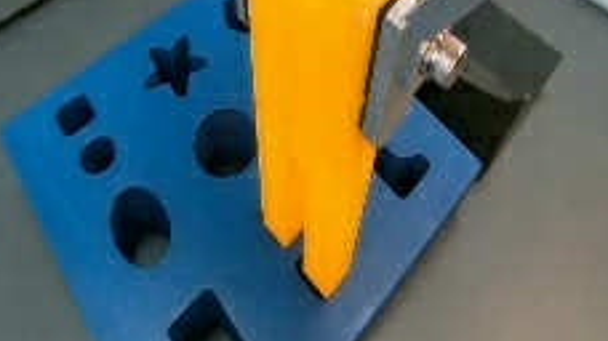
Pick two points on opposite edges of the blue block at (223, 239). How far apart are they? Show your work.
Actual span ≈ 23.5 cm
Endpoints: (38, 101), (356, 339)
Span in pixels = √((356 - 38)² + (339 - 101)²) = 397 px
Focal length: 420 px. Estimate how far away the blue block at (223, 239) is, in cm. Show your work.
Depth = focal length × actual span / span in pixels = 420 × 23.5 / 397 = 24.9 cm
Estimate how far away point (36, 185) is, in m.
0.253
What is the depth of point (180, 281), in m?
0.229
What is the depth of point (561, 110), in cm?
35.5
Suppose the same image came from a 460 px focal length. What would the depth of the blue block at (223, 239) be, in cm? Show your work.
Depth = focal length × actual span / span in pixels = 460 × 23.5 / 397 = 27.2 cm
